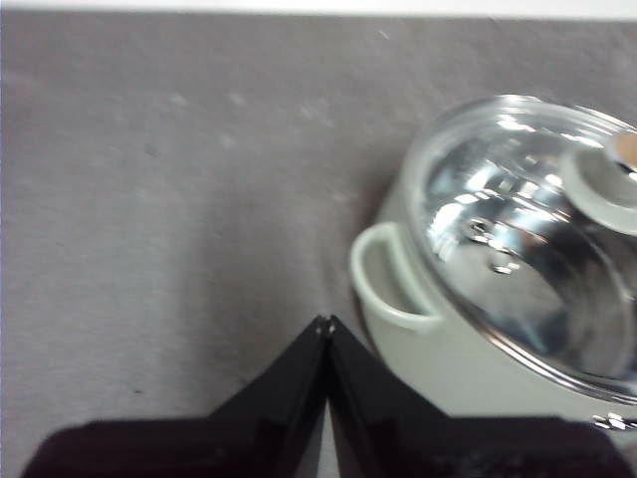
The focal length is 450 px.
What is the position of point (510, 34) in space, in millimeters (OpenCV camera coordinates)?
(288, -321, 711)

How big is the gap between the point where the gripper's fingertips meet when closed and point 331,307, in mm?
261

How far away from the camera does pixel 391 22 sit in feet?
2.25

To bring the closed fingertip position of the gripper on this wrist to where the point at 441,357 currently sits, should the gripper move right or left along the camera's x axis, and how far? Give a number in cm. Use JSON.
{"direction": "right", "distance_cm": 6.9}

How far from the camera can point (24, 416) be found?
31.0cm

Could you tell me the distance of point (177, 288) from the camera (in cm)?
38.3

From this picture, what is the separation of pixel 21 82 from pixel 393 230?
1.539 feet

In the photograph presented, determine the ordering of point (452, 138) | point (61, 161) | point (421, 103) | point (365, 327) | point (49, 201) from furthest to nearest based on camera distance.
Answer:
point (421, 103) > point (61, 161) > point (49, 201) > point (365, 327) > point (452, 138)

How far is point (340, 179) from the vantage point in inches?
18.94

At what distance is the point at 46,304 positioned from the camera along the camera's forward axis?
0.36 m

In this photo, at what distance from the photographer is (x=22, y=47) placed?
0.54 metres

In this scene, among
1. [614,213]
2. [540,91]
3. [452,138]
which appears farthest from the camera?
[540,91]

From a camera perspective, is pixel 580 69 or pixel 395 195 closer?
pixel 395 195

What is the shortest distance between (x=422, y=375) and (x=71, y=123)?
1.408 feet

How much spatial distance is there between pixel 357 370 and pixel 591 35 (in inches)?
33.92

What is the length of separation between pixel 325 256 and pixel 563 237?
211mm

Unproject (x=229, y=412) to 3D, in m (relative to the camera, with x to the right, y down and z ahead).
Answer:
(-0.017, 0.031, 0.080)

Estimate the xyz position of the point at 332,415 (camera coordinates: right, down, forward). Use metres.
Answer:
(0.002, 0.045, 0.115)

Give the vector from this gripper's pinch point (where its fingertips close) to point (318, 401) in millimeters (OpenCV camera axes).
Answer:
(-2, 13, -21)

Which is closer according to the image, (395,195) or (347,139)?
(395,195)

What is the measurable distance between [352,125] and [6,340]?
394mm

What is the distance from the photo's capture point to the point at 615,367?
33.3 cm

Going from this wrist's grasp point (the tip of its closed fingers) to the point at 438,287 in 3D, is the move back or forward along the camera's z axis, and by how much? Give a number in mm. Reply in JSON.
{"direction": "forward", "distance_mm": 120}

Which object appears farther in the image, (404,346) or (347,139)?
(347,139)

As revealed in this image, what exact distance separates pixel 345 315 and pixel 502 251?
0.522 ft

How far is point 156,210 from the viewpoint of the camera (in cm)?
42.5

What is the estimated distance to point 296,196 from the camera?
0.46m
